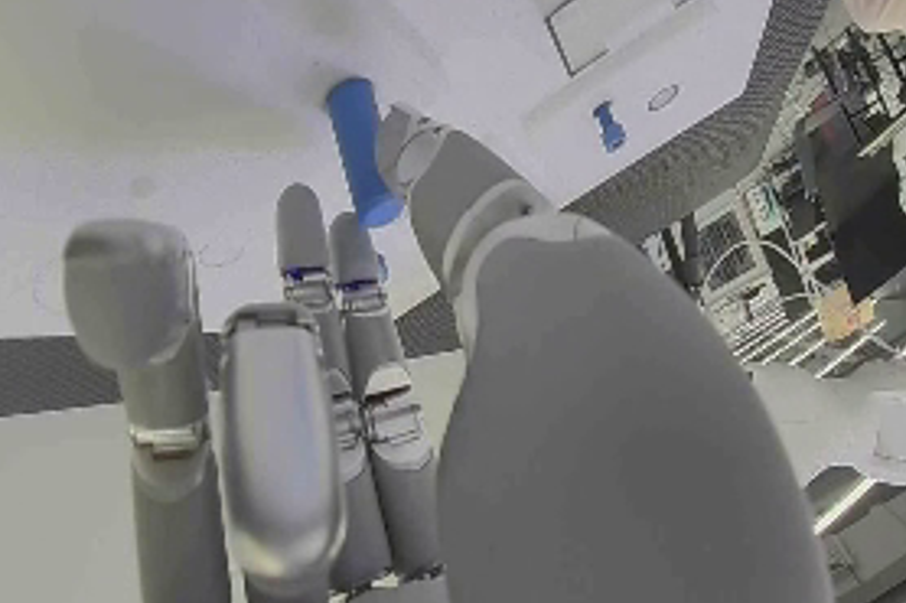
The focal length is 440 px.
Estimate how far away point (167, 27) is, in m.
0.096
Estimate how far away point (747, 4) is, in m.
0.199
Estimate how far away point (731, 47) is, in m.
0.235
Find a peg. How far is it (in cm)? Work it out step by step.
Location: (360, 148)
Opposite edges: (346, 83), (383, 225)
Apparent span = sqrt((383 - 346)**2 + (225 - 83)**2) = 147 px
Real span ~ 4.6 cm
Depth = focal length * real span / apparent span = 440 * 4.6 / 147 = 13.8 cm
